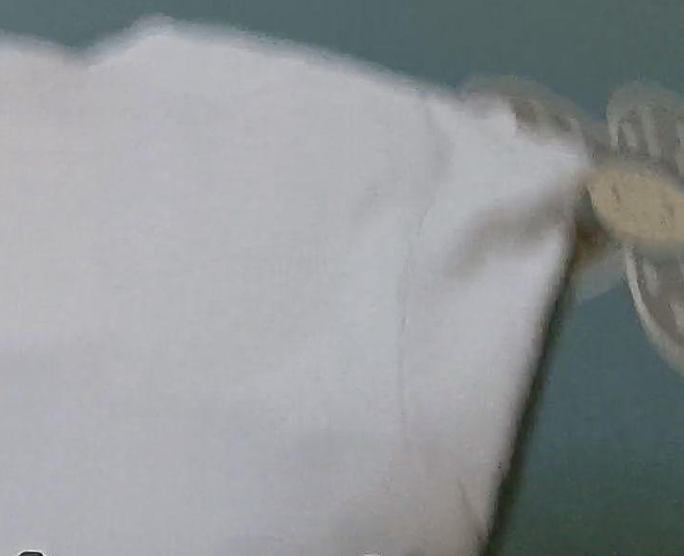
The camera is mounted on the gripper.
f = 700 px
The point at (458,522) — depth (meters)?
0.191 meters.
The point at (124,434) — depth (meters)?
0.203 meters.
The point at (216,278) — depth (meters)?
0.237 meters.
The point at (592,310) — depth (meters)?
0.245 meters.
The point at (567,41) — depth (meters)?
0.349 meters.
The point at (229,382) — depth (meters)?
0.215 meters.
